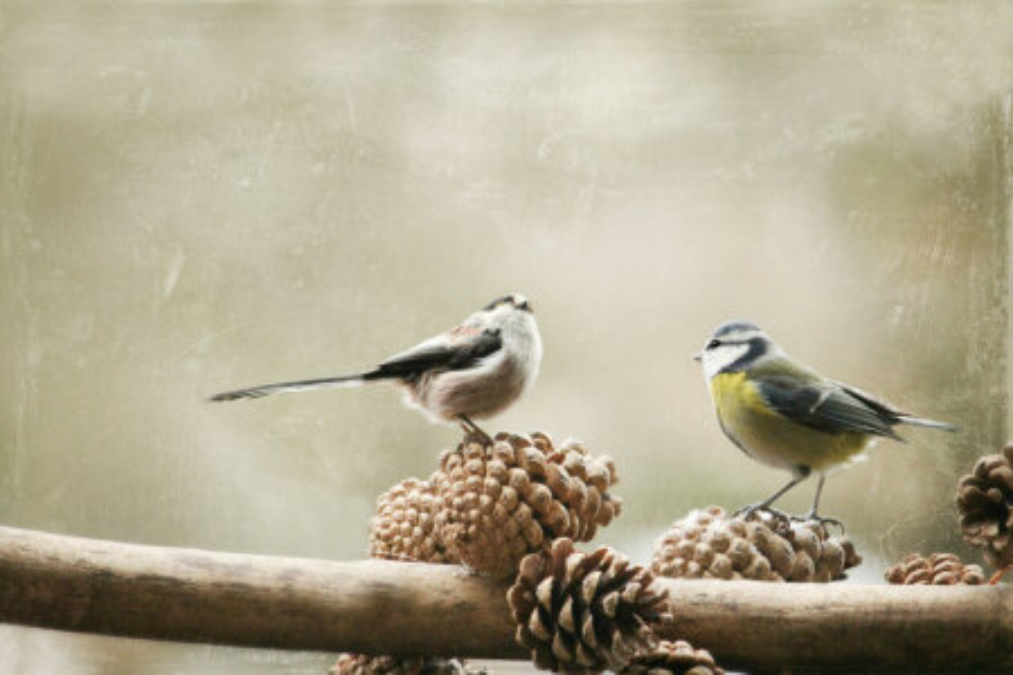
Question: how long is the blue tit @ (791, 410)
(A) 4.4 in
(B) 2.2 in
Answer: A

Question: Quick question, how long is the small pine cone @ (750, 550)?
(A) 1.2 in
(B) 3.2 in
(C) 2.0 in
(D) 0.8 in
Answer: B

